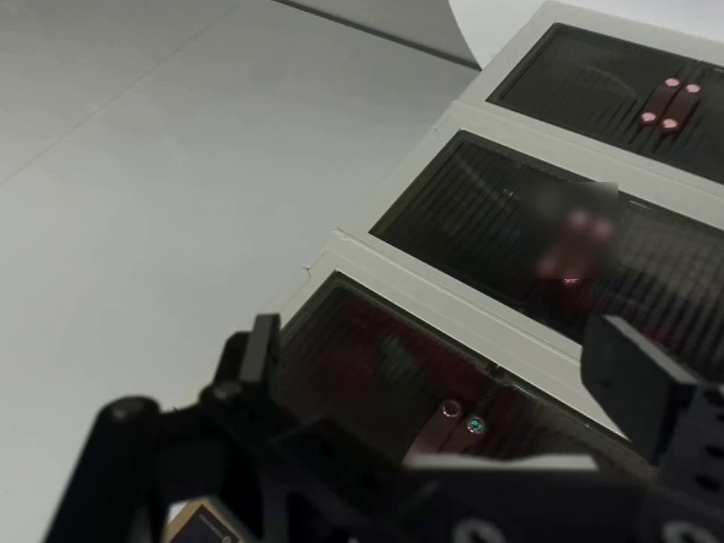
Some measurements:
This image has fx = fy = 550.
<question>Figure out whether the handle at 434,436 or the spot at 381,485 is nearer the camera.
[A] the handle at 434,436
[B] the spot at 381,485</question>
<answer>[B] the spot at 381,485</answer>
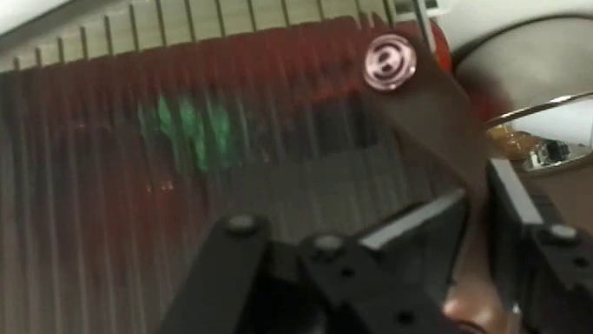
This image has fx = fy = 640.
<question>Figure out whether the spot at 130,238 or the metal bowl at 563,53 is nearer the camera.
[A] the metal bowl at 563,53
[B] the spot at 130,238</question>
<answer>[B] the spot at 130,238</answer>
